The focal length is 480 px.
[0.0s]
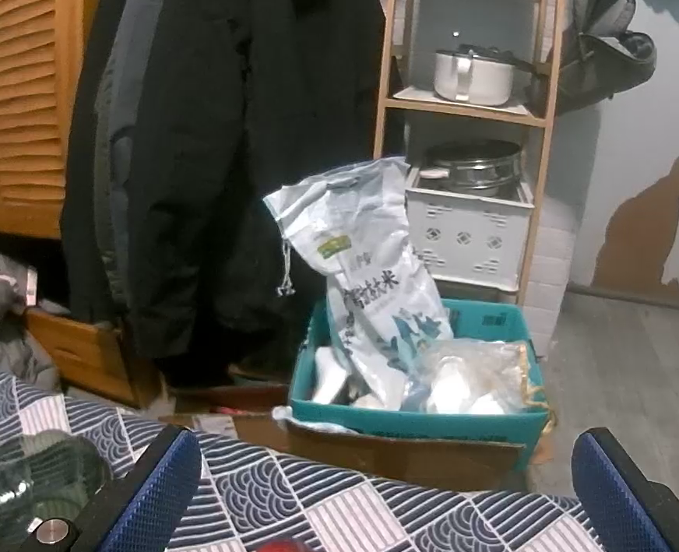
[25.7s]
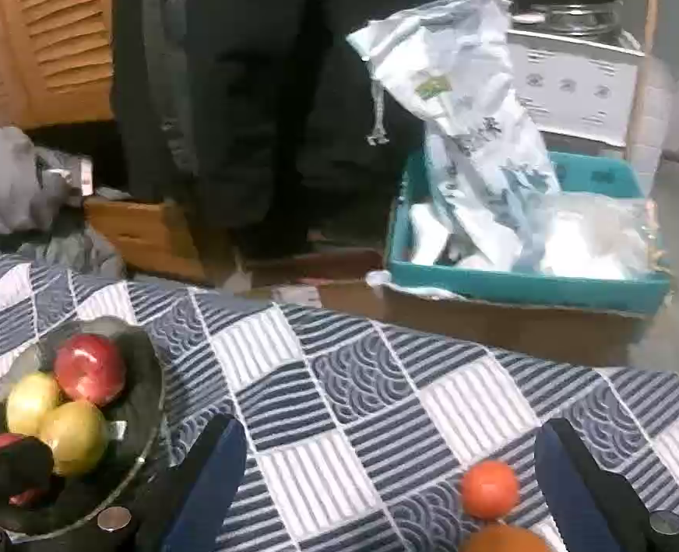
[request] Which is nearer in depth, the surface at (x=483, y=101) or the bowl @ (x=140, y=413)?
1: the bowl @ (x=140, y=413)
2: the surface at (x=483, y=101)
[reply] 1: the bowl @ (x=140, y=413)
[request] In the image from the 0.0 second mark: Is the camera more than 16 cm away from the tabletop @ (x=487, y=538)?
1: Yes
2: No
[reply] 1: Yes
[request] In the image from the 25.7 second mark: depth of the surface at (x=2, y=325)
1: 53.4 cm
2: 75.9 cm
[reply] 1: 53.4 cm
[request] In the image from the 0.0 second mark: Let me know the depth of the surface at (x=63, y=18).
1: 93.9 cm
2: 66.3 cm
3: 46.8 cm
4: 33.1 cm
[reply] 2: 66.3 cm
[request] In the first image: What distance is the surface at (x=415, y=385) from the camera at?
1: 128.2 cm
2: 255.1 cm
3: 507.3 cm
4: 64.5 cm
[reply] 4: 64.5 cm
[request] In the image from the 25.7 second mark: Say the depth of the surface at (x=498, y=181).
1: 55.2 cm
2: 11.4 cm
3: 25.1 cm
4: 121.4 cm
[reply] 1: 55.2 cm
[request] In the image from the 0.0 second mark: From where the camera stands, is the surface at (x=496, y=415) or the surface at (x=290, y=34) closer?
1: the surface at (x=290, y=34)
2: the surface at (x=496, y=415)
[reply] 2: the surface at (x=496, y=415)
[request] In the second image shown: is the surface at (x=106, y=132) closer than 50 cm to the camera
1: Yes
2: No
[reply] 2: No
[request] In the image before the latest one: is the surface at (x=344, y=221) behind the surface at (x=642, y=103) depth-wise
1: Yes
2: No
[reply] 2: No
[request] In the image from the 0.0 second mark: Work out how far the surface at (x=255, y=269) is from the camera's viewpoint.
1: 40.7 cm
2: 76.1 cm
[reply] 2: 76.1 cm
